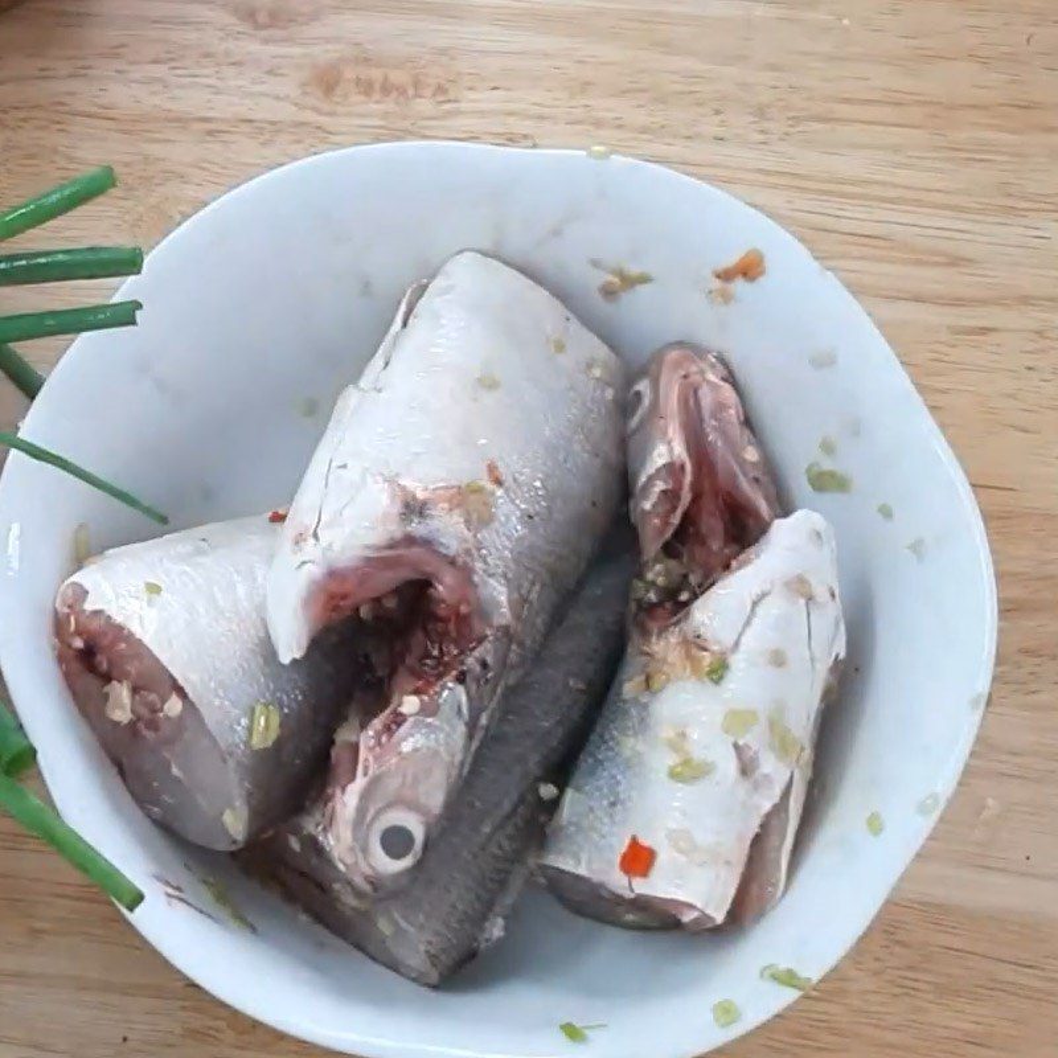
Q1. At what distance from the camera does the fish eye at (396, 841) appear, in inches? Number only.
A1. 16.5

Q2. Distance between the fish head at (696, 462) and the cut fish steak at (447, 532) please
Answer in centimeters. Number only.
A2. 6.0

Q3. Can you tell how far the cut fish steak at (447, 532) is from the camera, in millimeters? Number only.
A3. 426

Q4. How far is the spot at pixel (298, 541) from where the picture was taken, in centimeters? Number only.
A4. 42.7

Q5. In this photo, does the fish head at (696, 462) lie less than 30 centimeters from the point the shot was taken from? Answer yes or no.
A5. no

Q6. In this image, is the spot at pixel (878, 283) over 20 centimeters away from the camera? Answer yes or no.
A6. yes

